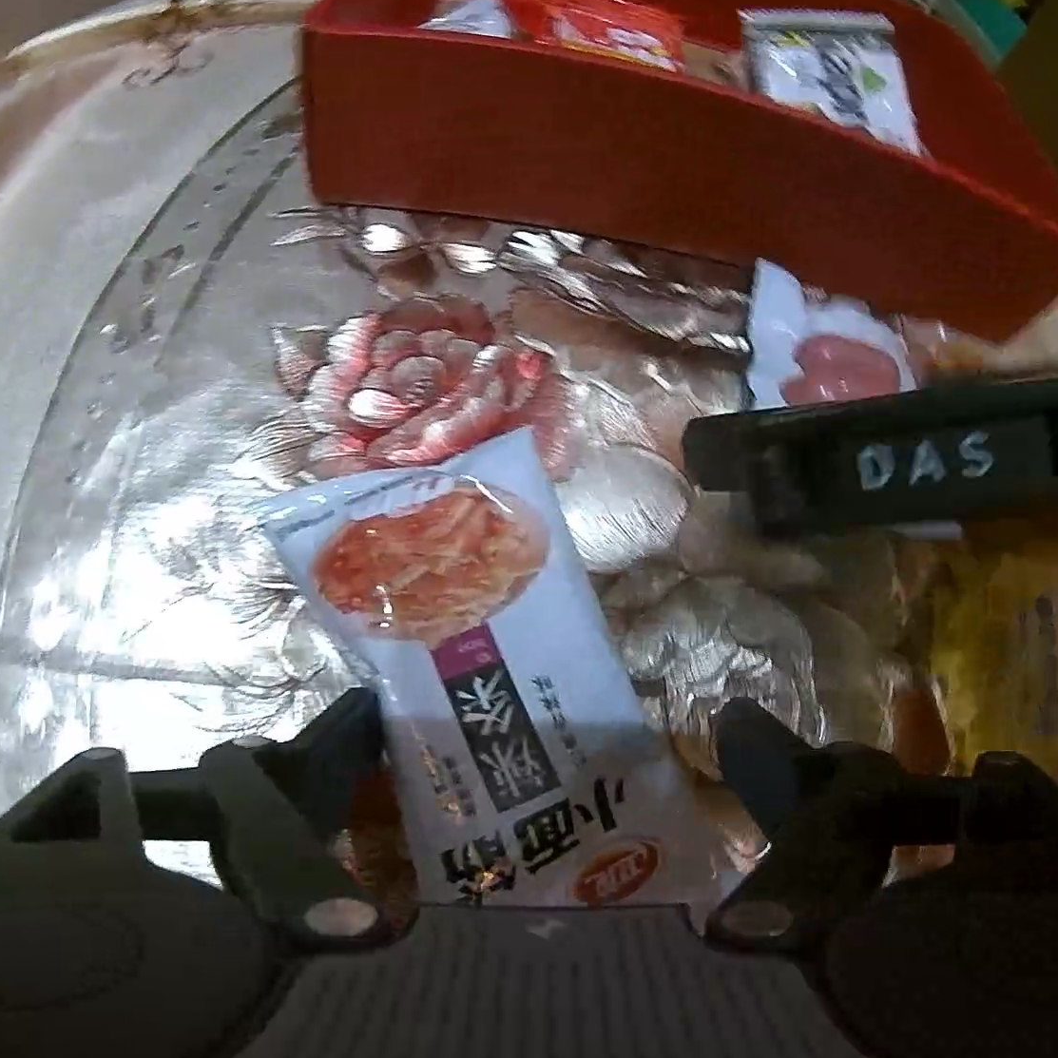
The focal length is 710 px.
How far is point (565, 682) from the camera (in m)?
0.15
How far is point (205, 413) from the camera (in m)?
0.17
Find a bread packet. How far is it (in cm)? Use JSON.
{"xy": [835, 65], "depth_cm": 19.5}
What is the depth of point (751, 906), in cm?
6.2
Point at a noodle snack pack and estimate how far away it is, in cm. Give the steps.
Location: (539, 786)
Opposite edges: (386, 745), (612, 649)
Size in pixels = √((612 - 386)² + (745 - 649)²) = 246 px
Physical size ≈ 5.5 cm
Distance = focal length × physical size / size in pixels = 710 × 5.5 / 246 = 15.9 cm
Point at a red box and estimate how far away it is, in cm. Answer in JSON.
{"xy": [967, 237], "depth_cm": 19.9}
